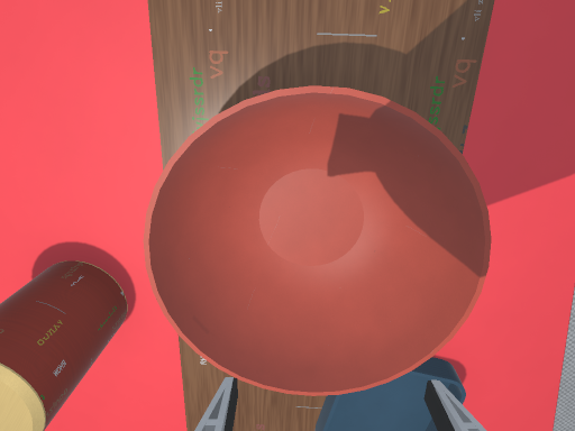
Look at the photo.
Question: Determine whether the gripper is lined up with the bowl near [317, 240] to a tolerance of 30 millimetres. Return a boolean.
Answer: True

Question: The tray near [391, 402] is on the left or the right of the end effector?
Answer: I'd say right.

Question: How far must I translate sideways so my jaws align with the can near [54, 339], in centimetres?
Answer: I'd say 15.6 centimetres to the left.

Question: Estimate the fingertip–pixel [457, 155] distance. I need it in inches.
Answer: I estimate 4.8 inches.

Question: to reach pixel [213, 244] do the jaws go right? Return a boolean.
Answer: False

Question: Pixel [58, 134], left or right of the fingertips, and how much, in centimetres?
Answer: 17.4 centimetres to the left, roughly.

